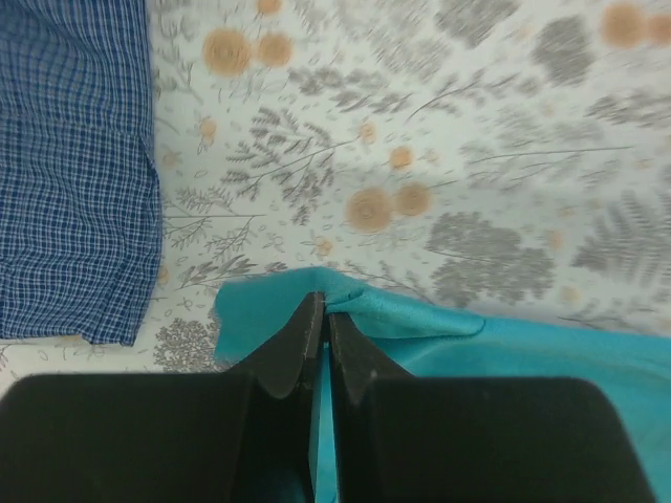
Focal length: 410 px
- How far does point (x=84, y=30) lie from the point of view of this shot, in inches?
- Point (x=84, y=30) sits about 11.5 inches away.
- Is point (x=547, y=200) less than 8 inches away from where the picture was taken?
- no
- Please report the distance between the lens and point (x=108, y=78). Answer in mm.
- Maybe 304 millimeters.
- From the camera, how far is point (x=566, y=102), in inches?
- I'd say 14.8 inches.
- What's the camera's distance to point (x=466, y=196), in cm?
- Maybe 37.7 centimeters.
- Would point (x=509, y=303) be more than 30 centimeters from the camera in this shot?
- yes
